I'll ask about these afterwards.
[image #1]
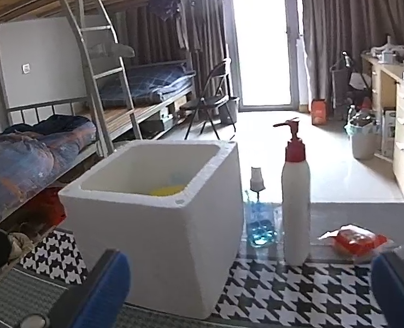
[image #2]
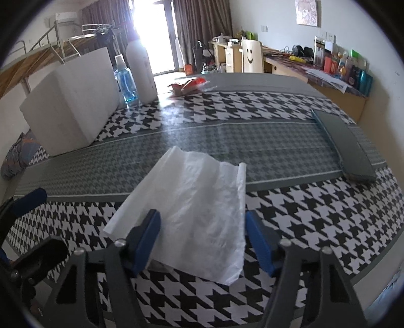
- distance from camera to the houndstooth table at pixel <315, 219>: 0.11 m.
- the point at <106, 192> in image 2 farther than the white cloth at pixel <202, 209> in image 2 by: 0.02 m.
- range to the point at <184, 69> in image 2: 2.85 m.
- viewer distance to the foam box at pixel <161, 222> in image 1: 0.29 m.
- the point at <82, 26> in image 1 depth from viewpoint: 1.81 m.
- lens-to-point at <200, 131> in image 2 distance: 0.19 m.
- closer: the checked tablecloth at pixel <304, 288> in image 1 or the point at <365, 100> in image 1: The checked tablecloth at pixel <304, 288> in image 1.
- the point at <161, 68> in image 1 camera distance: 3.56 m.
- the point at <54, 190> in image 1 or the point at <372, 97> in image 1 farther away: The point at <372, 97> in image 1.
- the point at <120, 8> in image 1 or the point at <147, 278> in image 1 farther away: The point at <120, 8> in image 1.
